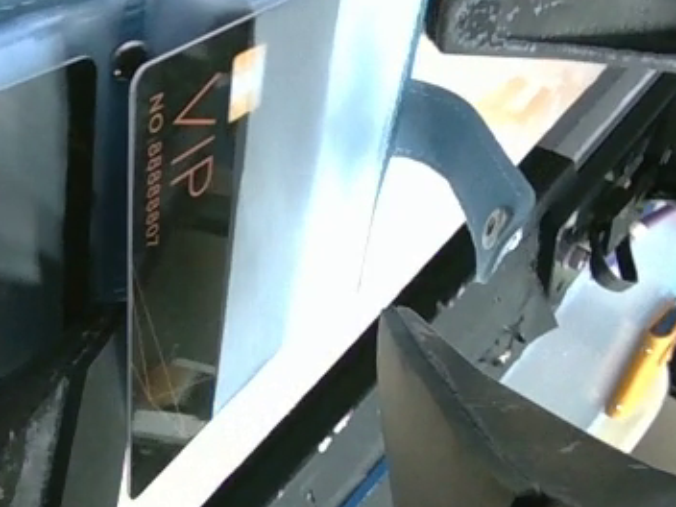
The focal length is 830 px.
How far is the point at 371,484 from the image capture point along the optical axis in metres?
0.337

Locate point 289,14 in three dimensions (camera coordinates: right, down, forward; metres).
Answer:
(-0.008, -0.038, 0.131)

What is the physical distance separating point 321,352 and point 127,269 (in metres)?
0.120

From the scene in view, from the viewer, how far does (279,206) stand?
0.158 meters

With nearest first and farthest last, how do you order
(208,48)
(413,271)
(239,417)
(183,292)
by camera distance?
(208,48) → (183,292) → (239,417) → (413,271)

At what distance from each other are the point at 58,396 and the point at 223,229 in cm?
5.4

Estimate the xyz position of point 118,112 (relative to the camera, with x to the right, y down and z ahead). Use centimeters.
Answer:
(-3.3, -2.1, 12.0)

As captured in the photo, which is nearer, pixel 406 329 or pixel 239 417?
pixel 406 329

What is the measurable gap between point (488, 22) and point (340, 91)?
44mm

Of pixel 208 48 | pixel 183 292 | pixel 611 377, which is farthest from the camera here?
pixel 611 377

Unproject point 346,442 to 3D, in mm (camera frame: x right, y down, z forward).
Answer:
(2, 67, 299)

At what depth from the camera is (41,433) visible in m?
0.087

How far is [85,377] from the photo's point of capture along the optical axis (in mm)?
105

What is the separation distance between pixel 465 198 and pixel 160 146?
0.083 metres

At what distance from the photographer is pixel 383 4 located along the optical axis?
15.7cm

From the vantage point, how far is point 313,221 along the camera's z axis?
0.574ft

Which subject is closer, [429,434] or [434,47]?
[429,434]

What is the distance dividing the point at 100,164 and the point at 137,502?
10.9 centimetres

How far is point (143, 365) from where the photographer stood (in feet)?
0.462

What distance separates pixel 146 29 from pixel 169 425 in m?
0.081

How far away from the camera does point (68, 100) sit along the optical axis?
0.361ft

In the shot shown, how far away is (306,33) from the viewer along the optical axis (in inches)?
5.40

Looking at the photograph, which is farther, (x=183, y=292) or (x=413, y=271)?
(x=413, y=271)
